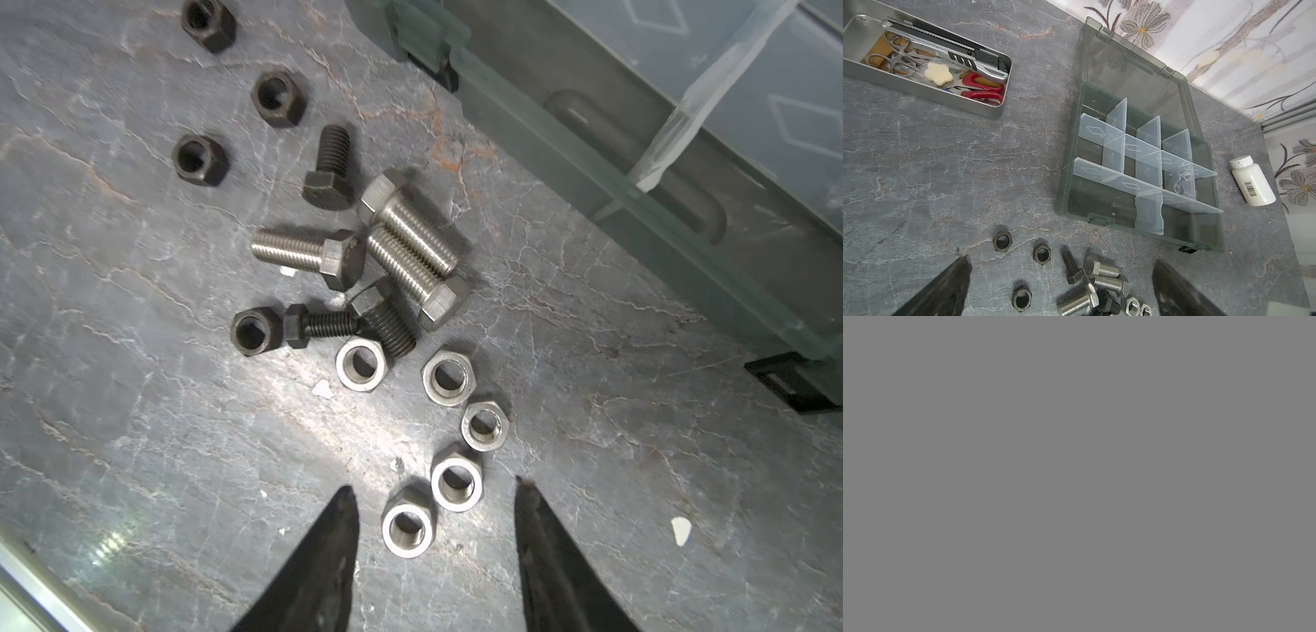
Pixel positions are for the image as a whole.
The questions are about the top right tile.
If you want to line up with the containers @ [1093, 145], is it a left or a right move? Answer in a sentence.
Aligning the TCP with the containers @ [1093, 145] requires a shift to the right.
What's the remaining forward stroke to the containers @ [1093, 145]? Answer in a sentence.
The axial distance from the jaws to the containers @ [1093, 145] is 0.232 metres.
